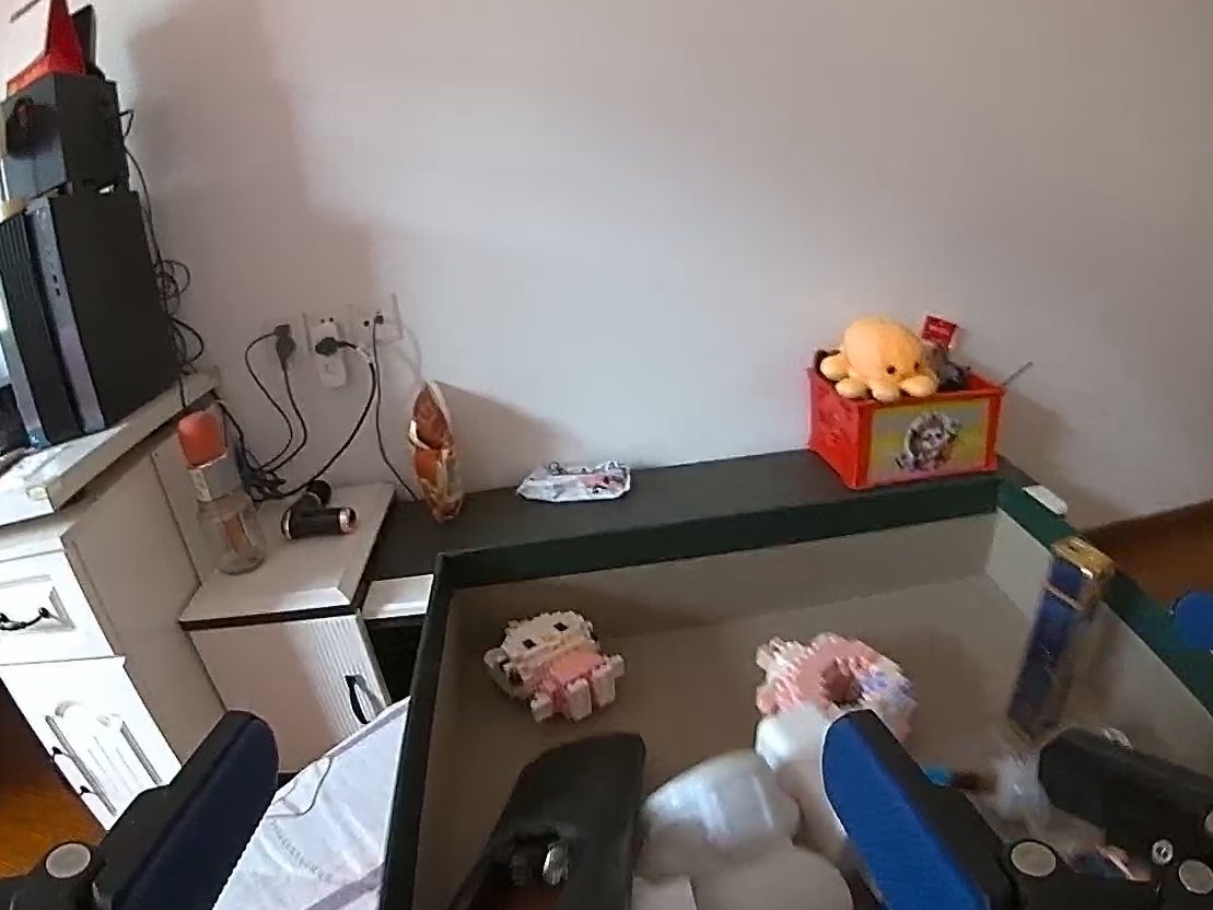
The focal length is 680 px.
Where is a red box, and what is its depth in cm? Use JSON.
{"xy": [906, 433], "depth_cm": 101.3}
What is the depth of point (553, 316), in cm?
113.5
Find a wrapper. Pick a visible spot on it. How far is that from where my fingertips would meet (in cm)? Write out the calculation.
Where the fingertips would meet: pixel (543, 699), depth: about 13.1 cm
Wrapper: pixel (572, 482), depth: about 117.9 cm
Forward = object depth - fingertip depth = 117.9 - 13.1 = 104.8 cm
Right of the fingertips: about 4.9 cm
Down from the fingertips: about -10.6 cm
Total distance = sqrt(forward^2 + right^2 + down^2) = sqrt(104.8^2 + 4.9^2 + (-10.6)^2) = 105.4 cm
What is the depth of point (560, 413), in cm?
121.2
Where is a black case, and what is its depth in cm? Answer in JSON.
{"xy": [526, 887], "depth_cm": 14.4}
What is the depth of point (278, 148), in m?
0.976
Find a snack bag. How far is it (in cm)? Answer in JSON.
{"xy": [439, 461], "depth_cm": 112.4}
